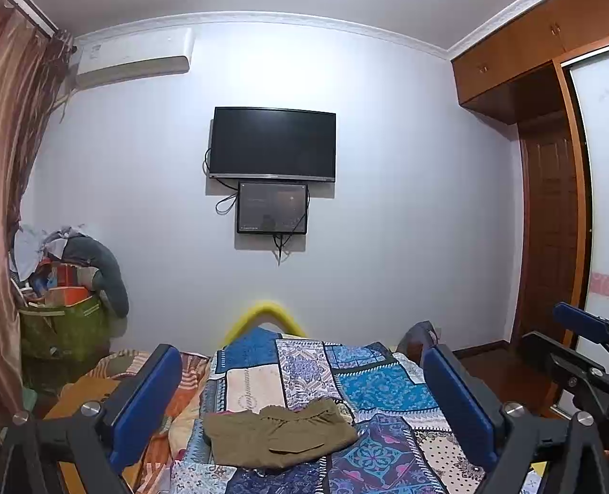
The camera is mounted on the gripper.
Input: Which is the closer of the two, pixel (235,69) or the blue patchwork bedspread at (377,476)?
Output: The blue patchwork bedspread at (377,476).
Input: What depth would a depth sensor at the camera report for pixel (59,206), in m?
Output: About 1.4 m.
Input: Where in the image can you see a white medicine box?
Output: No white medicine box in view.
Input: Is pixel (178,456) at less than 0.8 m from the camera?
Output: Yep.
